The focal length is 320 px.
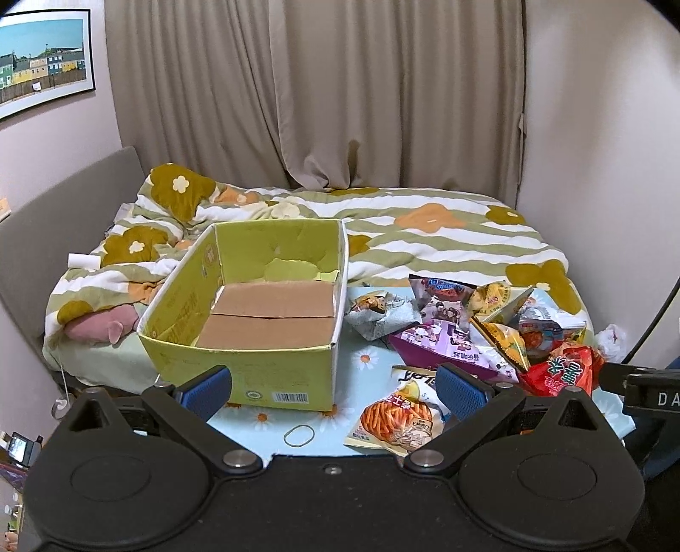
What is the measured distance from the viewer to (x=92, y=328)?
0.74m

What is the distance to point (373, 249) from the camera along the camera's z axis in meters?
1.01

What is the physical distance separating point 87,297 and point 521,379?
3.430 feet

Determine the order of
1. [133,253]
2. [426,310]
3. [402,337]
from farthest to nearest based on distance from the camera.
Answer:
1. [133,253]
2. [426,310]
3. [402,337]

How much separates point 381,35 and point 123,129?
57.25 inches

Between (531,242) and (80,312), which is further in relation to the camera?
(531,242)

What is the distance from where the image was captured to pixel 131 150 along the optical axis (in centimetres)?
135.5

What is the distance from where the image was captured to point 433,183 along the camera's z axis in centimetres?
154.2

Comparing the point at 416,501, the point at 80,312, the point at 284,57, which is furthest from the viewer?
the point at 284,57

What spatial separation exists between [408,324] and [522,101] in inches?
58.89

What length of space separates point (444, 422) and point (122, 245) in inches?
47.33

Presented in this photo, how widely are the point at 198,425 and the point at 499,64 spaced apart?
1743 millimetres

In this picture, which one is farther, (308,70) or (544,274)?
(308,70)

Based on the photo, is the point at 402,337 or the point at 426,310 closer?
the point at 402,337

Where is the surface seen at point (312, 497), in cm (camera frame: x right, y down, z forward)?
(-0.4, 3.8, 4.9)

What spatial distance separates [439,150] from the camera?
4.673ft

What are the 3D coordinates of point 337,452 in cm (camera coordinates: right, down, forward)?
(0.6, 18.8, 33.9)

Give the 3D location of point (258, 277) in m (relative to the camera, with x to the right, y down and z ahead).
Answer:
(-0.142, -0.031, 0.594)

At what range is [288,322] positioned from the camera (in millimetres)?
514

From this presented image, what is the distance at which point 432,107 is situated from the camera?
1.30 metres

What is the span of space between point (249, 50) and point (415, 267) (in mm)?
1241

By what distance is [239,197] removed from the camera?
4.396ft

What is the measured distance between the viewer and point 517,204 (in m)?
1.47
